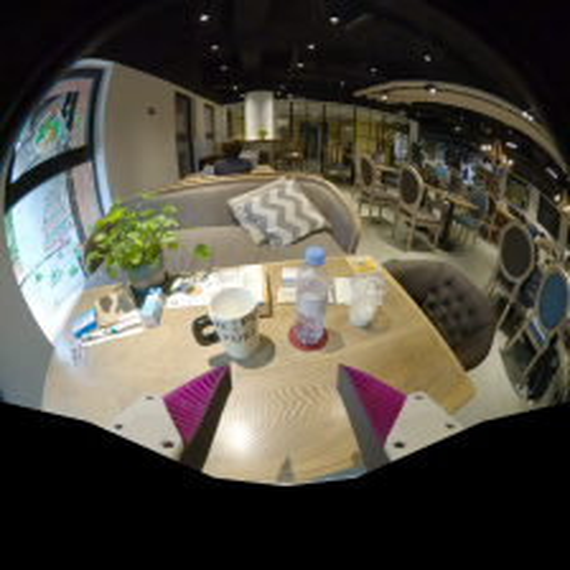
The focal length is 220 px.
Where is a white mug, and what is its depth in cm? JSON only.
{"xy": [235, 342], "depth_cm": 39.9}
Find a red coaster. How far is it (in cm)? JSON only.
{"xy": [293, 342], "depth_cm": 48.0}
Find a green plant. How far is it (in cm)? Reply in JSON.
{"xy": [128, 240], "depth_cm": 47.0}
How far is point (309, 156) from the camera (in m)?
5.514
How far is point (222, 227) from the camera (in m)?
1.494
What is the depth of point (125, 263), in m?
0.490
